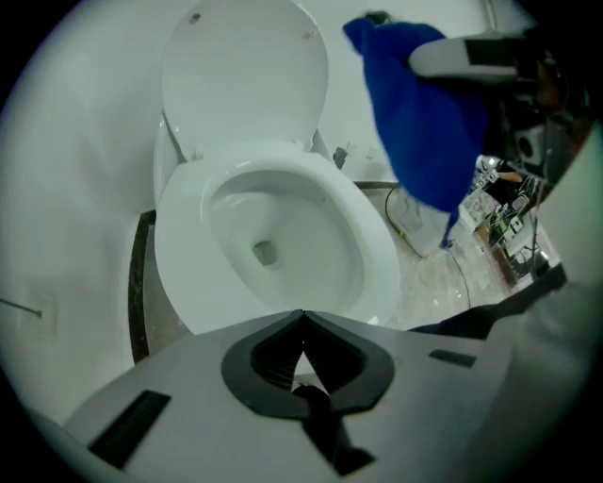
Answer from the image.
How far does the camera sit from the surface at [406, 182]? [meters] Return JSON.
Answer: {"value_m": 0.083}
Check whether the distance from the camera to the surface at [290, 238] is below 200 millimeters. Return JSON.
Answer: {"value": false}
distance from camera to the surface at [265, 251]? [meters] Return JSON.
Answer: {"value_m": 0.469}
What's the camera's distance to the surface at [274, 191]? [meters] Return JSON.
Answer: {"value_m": 0.356}
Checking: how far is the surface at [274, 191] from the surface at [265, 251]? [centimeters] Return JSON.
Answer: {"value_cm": 20.7}
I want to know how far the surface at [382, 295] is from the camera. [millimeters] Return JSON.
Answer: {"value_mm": 204}
